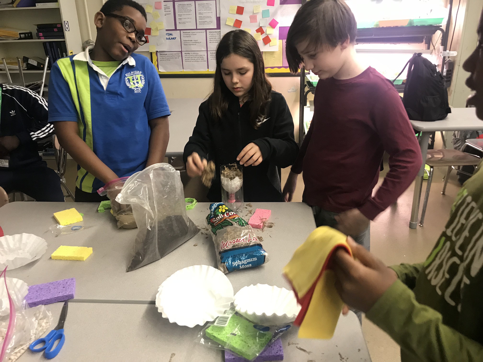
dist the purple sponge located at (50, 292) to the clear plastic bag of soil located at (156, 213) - 33.0 cm
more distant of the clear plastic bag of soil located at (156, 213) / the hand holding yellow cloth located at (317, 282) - The clear plastic bag of soil
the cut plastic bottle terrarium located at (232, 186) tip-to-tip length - 15.2 cm
